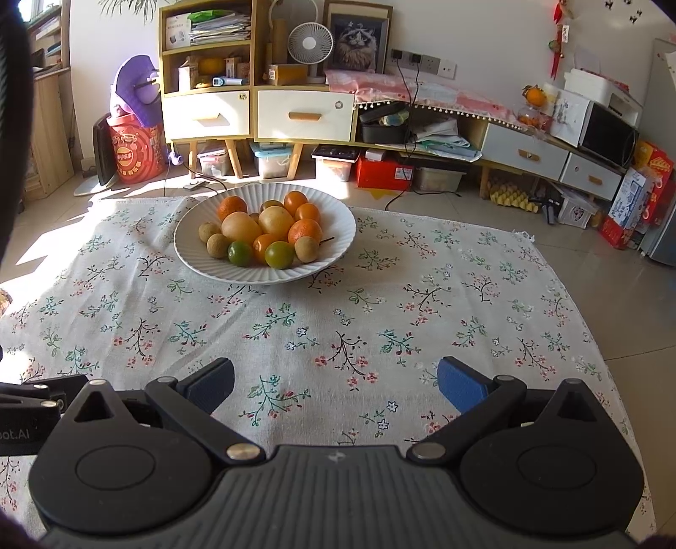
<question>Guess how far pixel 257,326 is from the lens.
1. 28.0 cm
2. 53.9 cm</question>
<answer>1</answer>
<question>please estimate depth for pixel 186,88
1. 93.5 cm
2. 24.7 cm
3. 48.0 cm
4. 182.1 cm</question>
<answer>1</answer>
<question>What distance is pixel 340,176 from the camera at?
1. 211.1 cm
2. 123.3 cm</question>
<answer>2</answer>
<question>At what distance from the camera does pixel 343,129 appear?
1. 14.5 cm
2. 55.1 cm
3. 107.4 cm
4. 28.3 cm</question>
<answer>3</answer>
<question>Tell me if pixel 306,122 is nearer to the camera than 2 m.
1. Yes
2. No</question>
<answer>1</answer>
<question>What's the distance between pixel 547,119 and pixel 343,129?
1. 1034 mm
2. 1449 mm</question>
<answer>1</answer>
